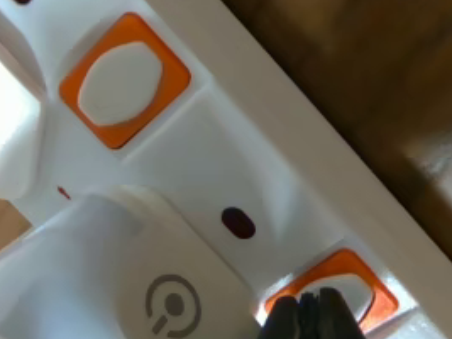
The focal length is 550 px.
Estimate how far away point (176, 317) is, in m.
0.080
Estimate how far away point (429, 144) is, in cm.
10.1
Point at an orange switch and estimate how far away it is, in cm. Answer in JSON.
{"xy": [129, 77], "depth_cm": 9.4}
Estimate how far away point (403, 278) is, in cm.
9.8
